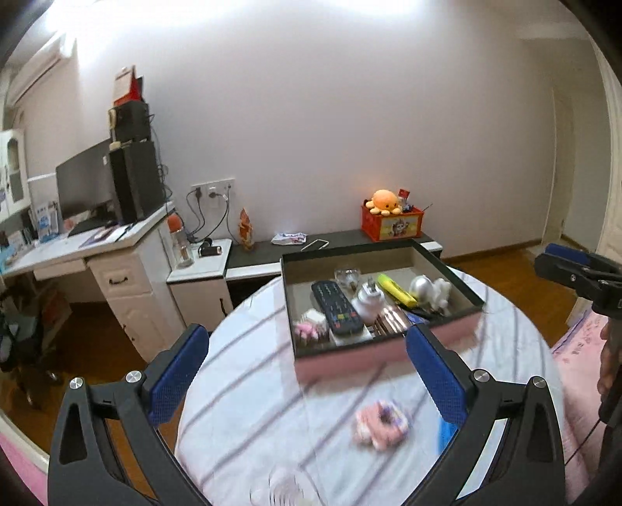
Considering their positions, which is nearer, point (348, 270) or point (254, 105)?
point (348, 270)

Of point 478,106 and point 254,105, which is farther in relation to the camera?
point 478,106

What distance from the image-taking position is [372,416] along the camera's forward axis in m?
0.197

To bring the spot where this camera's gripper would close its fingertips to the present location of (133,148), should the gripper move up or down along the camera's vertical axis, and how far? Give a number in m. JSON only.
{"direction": "up", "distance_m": 0.513}

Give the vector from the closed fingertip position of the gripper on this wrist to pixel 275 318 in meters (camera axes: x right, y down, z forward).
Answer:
(-0.046, 0.065, 0.244)

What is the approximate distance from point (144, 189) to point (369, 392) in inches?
45.68

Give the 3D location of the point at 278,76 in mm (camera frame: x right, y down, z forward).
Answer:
(-140, -953, 1005)

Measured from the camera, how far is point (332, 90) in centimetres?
108.5

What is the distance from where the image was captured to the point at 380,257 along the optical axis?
1.551 ft

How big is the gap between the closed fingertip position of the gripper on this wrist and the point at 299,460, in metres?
0.173

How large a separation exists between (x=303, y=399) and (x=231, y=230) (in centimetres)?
123.4

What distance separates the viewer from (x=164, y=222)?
1.029 meters

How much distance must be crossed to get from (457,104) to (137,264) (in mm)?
2103

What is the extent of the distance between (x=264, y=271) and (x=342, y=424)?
3.055 feet

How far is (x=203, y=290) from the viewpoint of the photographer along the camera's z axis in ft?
3.480

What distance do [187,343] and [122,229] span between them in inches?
41.52

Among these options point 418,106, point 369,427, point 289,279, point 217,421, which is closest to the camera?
point 369,427

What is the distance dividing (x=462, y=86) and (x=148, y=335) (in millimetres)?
2499

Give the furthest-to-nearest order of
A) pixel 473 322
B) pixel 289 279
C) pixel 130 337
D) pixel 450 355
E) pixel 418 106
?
pixel 418 106, pixel 130 337, pixel 289 279, pixel 473 322, pixel 450 355

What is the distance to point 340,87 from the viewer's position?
1.081m

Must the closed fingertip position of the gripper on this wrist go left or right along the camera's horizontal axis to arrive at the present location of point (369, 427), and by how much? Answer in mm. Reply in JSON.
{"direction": "right", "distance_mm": 64}

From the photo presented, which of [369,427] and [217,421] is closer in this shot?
[369,427]

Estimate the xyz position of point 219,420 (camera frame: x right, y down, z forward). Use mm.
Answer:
(-97, 187, 214)

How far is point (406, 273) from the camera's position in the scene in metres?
0.458

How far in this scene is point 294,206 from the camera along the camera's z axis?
4.462 ft

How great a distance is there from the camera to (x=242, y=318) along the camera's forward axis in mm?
377

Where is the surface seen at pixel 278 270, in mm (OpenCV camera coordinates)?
(-120, 67, 1105)
